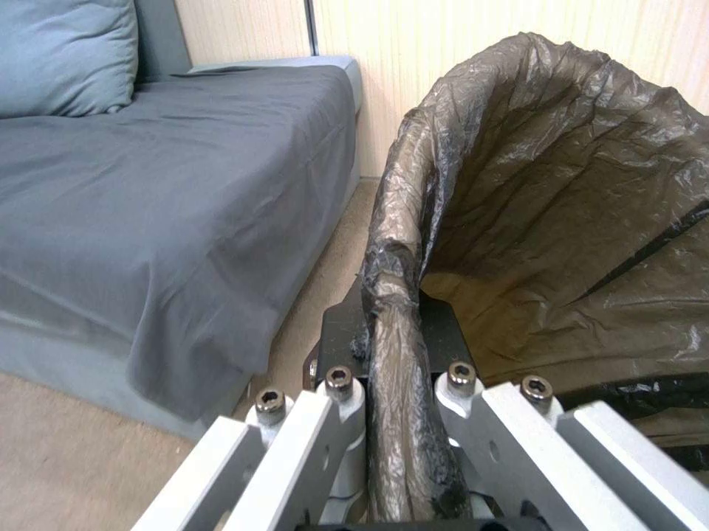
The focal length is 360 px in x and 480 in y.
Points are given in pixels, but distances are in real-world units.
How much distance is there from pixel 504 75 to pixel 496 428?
12.1 cm

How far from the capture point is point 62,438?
2.000 ft

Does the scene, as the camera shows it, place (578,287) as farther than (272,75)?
No

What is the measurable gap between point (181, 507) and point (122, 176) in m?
0.61

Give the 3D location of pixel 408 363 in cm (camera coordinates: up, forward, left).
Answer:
(-1.9, 9.7, -1.5)

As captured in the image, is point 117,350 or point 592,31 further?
point 592,31

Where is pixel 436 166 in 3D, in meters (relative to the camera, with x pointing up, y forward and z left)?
(0.030, 0.137, -0.031)

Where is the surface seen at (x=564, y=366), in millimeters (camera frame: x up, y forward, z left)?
(-40, 200, -116)

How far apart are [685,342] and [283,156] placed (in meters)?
0.53

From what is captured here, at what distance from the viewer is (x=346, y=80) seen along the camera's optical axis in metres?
0.84

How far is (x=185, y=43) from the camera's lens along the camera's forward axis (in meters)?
1.05

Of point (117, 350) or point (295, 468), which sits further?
point (117, 350)

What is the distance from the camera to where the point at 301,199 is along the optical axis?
0.65m

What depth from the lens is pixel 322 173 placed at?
2.388ft

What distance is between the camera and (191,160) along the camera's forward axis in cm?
57.7

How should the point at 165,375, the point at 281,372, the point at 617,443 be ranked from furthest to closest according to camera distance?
the point at 281,372 → the point at 165,375 → the point at 617,443

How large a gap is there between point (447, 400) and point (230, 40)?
1.12m

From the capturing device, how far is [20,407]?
668 mm

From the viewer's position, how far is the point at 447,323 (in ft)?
0.40

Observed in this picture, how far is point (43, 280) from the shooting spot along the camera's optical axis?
45.9 centimetres

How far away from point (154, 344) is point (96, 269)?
0.315 feet

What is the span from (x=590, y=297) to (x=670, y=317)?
1.33 inches

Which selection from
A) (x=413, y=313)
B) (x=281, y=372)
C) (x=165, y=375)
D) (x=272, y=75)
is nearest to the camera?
(x=413, y=313)
